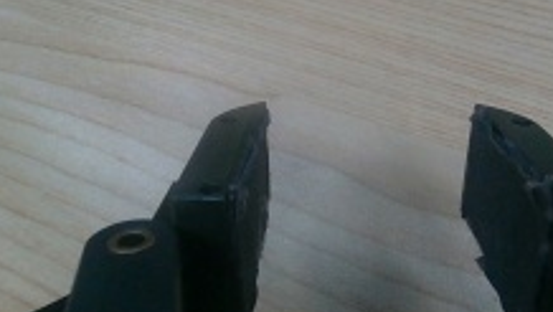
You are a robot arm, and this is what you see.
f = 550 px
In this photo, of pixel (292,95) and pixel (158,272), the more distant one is pixel (292,95).
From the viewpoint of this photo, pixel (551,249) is 7.0cm away.
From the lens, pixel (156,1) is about 17.3cm away.
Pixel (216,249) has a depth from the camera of 7.6cm.
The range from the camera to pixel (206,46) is 16.2cm.
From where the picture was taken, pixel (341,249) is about 12.8cm away.
